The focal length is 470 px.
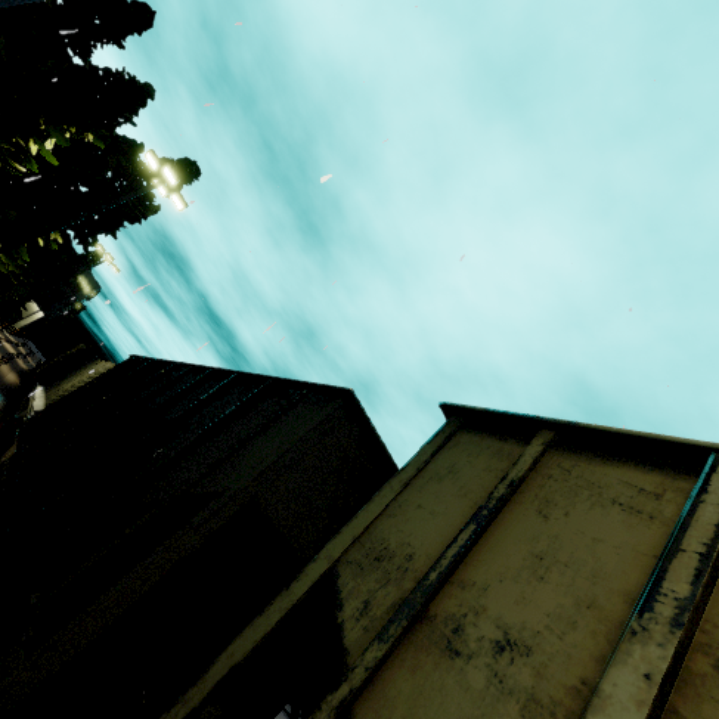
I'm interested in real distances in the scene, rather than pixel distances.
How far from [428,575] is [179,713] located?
117 cm

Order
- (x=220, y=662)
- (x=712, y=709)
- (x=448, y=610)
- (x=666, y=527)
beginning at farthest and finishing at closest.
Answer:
(x=220, y=662), (x=448, y=610), (x=666, y=527), (x=712, y=709)

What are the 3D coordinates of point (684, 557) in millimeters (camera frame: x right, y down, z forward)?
(1028, 622, 1449)

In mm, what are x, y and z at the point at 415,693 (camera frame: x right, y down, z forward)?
(199, 1117, 1627)

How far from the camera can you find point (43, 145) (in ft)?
52.3

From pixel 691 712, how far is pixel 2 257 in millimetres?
47584

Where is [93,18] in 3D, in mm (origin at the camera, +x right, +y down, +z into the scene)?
(-14788, -19198, 26778)

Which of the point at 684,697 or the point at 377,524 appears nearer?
the point at 684,697

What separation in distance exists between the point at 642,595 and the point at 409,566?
956mm

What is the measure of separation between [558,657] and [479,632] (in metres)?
0.29

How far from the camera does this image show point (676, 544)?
4.91 ft

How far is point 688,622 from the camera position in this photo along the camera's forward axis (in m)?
1.31

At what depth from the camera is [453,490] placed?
7.78 feet

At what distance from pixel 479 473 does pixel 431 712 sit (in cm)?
107

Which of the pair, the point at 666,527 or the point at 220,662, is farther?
the point at 220,662

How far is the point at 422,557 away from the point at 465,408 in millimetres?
961

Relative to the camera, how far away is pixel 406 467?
2719 mm

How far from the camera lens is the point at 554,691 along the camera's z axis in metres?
1.41

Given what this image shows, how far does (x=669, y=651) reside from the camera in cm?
127

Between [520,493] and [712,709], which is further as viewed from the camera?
[520,493]

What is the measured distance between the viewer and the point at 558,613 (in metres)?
1.59

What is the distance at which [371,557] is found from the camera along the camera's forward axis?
2274 millimetres

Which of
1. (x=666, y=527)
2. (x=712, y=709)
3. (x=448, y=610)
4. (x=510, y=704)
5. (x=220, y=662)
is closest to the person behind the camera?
(x=712, y=709)
